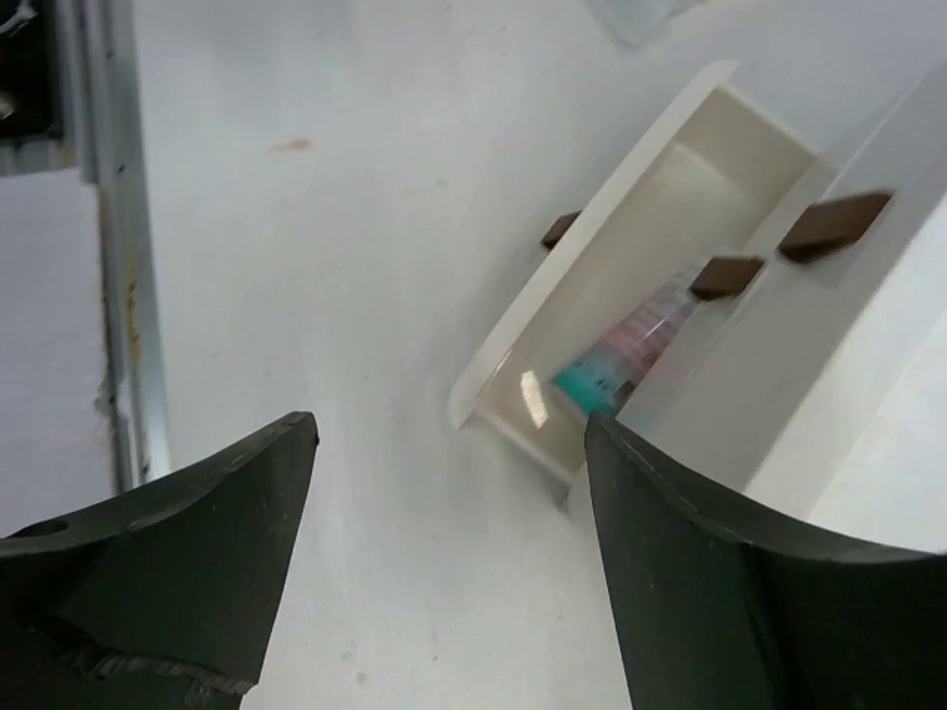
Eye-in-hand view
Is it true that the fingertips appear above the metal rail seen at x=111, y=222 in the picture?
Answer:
No.
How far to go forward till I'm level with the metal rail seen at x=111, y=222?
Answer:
Around 25.0 cm forward.
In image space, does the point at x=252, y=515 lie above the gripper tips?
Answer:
No.
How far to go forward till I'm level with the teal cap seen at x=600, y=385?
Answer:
Around 11.9 cm forward.
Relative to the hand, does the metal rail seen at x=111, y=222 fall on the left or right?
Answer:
Should be left.
